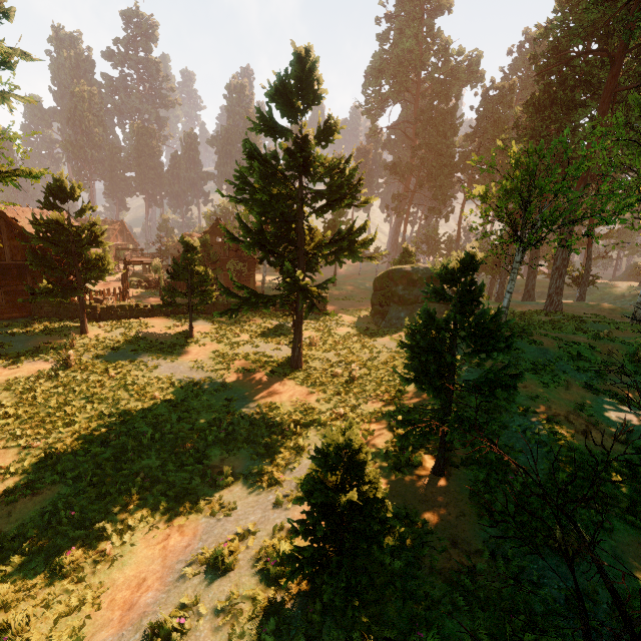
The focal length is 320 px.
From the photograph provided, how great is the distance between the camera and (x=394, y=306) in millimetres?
24828

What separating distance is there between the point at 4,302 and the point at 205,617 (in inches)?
969

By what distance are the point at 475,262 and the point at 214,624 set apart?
889cm

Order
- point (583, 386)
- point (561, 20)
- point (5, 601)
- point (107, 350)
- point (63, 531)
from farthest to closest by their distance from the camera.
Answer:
point (561, 20) → point (107, 350) → point (583, 386) → point (63, 531) → point (5, 601)

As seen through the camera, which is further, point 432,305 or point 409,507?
point 432,305

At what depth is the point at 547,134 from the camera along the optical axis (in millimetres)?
28359

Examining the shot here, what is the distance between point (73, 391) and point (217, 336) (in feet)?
27.3

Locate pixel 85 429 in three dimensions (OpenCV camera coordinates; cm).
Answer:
(-875, 405, 1195)

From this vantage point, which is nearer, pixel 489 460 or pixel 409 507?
pixel 409 507

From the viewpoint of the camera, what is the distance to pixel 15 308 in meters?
21.2

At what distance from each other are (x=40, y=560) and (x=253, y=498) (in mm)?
5009

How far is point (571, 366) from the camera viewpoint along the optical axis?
15562 millimetres

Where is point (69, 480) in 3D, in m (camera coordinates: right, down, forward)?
(-7.72, 4.91, 9.86)

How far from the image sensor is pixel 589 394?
13.7 m

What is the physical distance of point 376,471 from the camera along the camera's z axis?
18.1ft

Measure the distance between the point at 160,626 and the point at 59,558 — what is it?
11.7ft

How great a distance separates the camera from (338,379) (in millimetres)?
16203

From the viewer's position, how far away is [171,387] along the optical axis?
48.9 ft

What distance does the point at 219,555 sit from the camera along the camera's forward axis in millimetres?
6961

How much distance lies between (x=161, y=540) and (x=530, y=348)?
57.6 ft

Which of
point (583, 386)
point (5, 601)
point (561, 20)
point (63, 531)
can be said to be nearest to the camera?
point (5, 601)

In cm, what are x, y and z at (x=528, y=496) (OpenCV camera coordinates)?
(249, 210, 384)

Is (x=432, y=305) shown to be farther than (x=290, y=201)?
Yes
